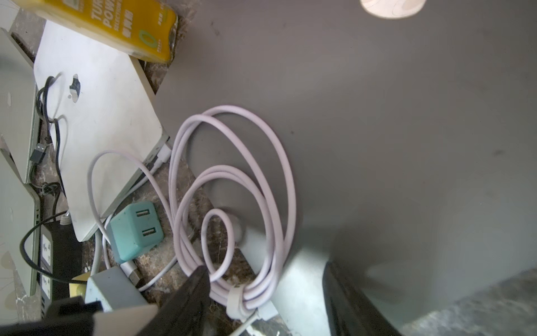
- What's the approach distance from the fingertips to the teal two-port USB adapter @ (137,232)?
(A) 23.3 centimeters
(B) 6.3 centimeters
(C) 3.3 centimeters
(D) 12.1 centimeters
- B
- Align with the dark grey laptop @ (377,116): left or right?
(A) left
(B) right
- B
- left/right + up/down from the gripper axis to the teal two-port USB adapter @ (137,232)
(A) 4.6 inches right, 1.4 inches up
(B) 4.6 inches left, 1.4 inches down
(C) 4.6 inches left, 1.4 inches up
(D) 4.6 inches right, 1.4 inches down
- B
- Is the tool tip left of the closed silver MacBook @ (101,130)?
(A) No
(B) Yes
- A
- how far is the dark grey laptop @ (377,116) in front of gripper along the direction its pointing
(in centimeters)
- 2.5 centimeters
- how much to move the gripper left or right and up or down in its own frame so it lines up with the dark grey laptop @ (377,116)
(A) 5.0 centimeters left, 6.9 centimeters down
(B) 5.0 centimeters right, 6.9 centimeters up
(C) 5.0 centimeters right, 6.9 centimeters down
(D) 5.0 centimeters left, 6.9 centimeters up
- B
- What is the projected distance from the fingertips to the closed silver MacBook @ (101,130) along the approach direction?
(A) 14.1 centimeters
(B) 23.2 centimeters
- A
